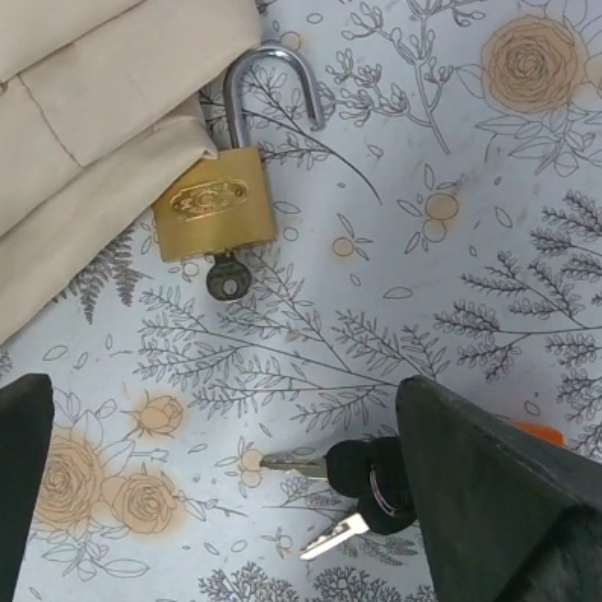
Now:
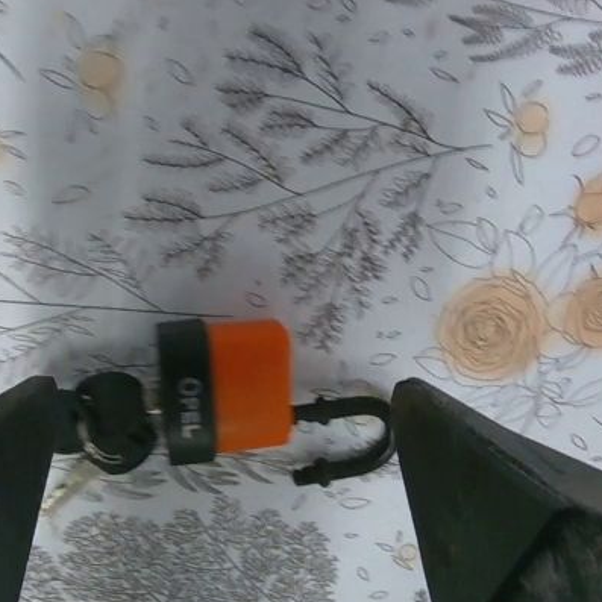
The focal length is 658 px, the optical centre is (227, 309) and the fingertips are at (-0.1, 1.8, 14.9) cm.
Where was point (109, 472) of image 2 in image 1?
[374, 529]
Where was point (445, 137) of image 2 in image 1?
out of view
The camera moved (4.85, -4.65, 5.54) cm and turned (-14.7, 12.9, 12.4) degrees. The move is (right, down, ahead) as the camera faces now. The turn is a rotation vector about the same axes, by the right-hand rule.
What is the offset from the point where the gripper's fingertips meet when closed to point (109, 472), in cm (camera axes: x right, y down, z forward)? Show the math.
Match in image 1: (374, 529)
Lens distortion: small
Without the rotation = (374, 529) rotated by (14.7, -12.9, -12.4) degrees = (244, 331)
Shift in y = 331 - 472 = -141 px
Pixels from centre = 331 - 309 = 22 px
Depth = (focal length * move down - pixels from centre * move ahead) / shift = (658 * (-4.65) - 22 * 5.54) / (-141) = (-3059.7 - 121.88) / (-141) = -3181.58 / (-141) = 22.6 cm
Right of the camera = (x - centre x) * depth / focal length = (109 - 227) * 22.6 / 658 = -4.1 cm
Down from the camera = (y - centre y) * depth / focal length = (472 - 309) * 22.6 / 658 = 5.6 cm
Offset = (right, down, depth) - fingertips = (-4.1, 5.6, 22.6) - (-0.1, 1.8, 14.9) = (-4.0, 3.8, 7.7) cm
If I closed now, would that point be between the fingertips? no
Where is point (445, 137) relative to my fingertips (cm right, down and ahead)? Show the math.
Match in image 1: out of view, so can't triangulate
Estimated depth ≈ 21.2 cm
Right of the camera = (x - centre x) * depth / focal length = (445 - 227) * 21.2 / 658 = 7.0 cm
Down from the camera = (y - centre y) * depth / focal length = (137 - 309) * 21.2 / 658 = -5.5 cm
Offset = (right, down, depth) - fingertips = (7.0, -5.5, 21.2) - (-0.1, 1.8, 14.9) = (7.1, -7.3, 6.3) cm
If I closed now, would that point be between the fingertips? no
